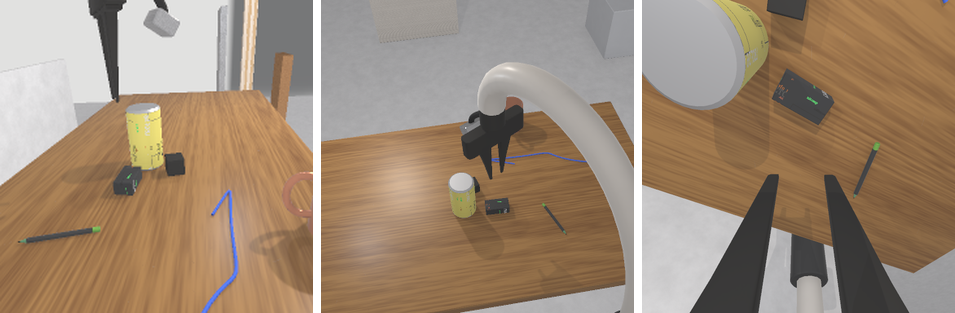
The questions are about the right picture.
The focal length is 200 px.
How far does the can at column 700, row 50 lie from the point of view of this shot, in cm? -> 11.2 centimetres
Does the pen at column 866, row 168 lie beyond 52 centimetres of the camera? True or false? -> false
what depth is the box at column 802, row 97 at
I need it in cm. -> 22.5 centimetres
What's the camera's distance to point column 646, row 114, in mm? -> 261 millimetres
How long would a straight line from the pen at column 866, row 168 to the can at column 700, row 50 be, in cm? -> 25.9 centimetres
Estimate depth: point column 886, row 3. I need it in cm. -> 19.8 centimetres
